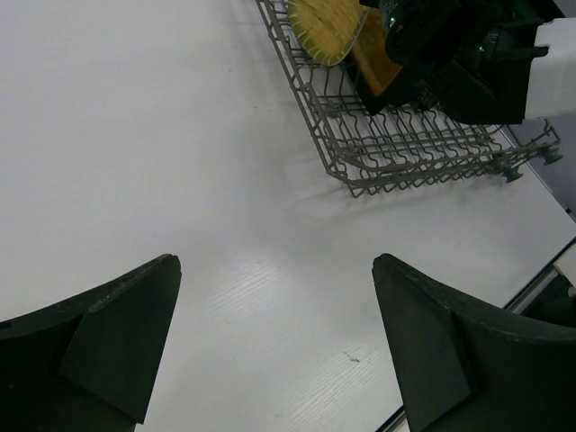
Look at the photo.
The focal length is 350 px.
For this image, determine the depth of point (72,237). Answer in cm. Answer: roughly 36.1 cm
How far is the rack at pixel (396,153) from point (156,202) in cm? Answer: roughly 36.8 cm
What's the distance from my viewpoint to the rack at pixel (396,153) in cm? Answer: roughly 55.8 cm
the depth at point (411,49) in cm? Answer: roughly 28.6 cm
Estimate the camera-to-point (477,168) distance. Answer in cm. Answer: roughly 59.4 cm
